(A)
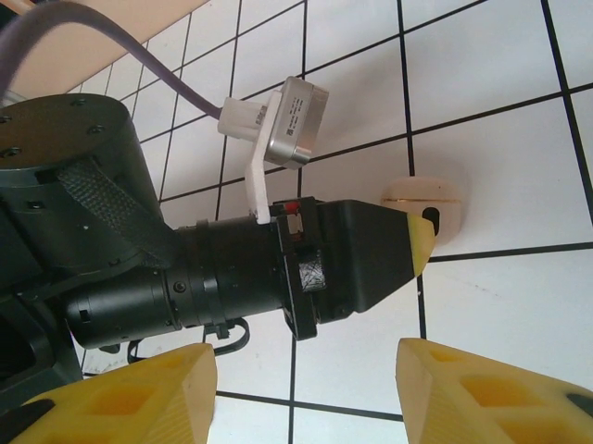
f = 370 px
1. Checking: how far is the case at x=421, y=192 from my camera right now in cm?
24.0
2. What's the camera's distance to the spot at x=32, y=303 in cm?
13.5
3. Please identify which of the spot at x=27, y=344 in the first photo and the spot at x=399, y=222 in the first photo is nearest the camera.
spot at x=27, y=344 in the first photo
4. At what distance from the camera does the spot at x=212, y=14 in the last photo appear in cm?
49.6
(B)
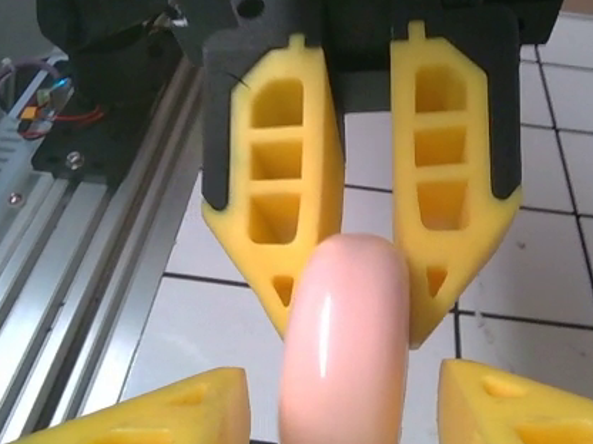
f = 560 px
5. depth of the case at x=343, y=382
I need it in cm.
8.6
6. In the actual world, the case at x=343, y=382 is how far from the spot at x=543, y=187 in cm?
41.2
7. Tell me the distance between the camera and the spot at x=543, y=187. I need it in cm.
44.6
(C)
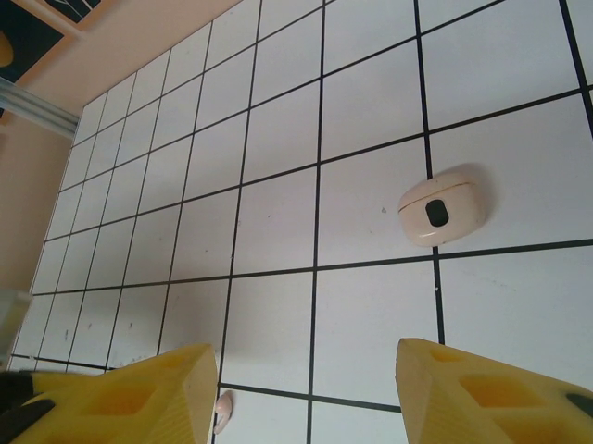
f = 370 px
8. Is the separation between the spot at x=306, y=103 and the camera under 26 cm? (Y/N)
N
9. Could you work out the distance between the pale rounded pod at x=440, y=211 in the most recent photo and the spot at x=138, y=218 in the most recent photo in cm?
41.0
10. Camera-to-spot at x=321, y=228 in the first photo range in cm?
18.2
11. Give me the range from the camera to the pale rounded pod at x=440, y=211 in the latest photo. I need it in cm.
23.8
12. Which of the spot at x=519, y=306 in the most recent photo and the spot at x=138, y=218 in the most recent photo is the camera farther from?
spot at x=138, y=218 in the most recent photo
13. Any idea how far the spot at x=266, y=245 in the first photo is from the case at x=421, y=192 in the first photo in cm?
12.3
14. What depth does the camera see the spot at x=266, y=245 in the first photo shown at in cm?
17.1
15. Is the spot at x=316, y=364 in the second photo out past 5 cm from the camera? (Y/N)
Y
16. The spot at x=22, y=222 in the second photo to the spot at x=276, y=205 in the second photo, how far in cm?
34.5
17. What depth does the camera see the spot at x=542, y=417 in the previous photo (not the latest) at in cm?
7.0
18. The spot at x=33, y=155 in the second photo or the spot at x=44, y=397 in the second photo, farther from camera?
spot at x=33, y=155 in the second photo
